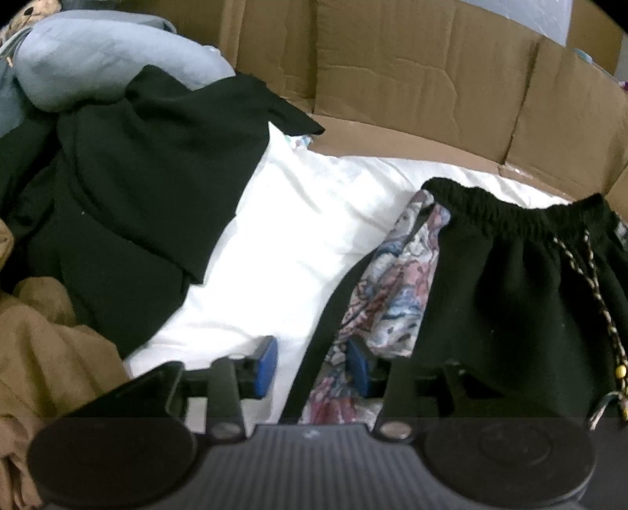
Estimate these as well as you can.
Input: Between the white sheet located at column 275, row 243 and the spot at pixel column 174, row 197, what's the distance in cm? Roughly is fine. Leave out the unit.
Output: 8
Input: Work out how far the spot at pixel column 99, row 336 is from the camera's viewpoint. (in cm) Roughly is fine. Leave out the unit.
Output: 12
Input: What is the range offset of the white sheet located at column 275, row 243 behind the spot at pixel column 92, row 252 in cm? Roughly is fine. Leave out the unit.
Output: 6
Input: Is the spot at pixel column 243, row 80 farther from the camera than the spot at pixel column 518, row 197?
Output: Nope.
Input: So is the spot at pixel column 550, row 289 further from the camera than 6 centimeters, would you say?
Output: Yep.
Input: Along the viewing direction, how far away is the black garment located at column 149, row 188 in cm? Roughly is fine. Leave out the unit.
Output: 15
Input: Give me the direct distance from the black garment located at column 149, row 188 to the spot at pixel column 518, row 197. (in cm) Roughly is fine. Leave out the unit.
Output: 36
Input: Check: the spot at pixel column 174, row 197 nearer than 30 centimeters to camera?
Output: Yep.
